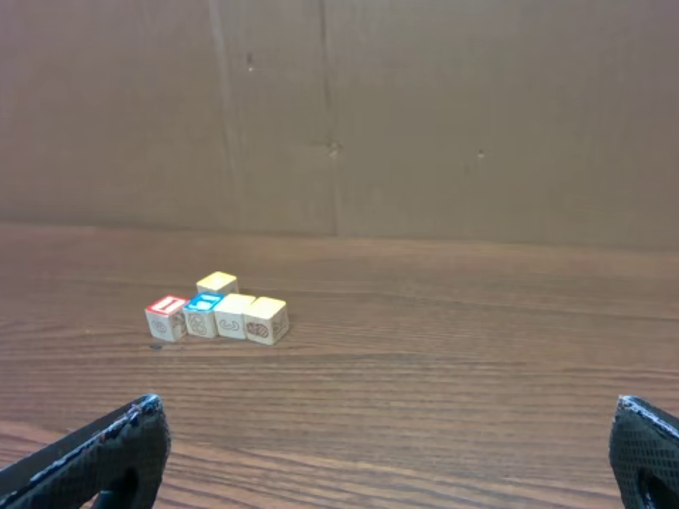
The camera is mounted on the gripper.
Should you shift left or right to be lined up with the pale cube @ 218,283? left
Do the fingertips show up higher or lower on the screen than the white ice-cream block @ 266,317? lower
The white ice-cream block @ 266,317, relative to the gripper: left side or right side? left
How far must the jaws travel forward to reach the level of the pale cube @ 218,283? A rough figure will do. 34 centimeters
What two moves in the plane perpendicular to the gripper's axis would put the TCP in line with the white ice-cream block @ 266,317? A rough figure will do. left by 11 centimeters / down by 15 centimeters
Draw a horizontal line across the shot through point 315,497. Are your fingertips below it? no
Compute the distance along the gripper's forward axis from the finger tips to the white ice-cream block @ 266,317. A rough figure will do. 28 centimeters
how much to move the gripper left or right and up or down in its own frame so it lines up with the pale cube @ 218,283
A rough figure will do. left by 18 centimeters / down by 15 centimeters
